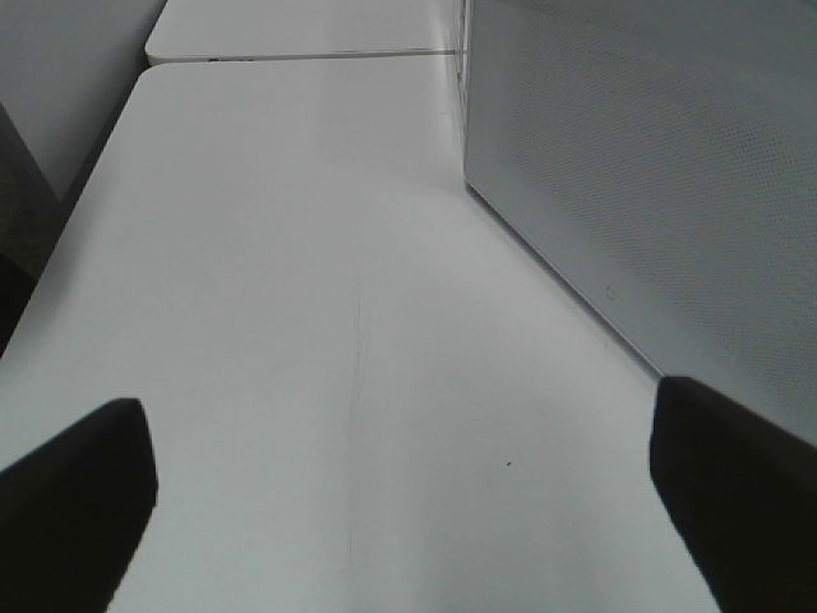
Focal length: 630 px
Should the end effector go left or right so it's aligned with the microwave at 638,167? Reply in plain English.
My answer: right.

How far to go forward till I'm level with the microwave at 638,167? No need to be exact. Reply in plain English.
Something like 25 centimetres.

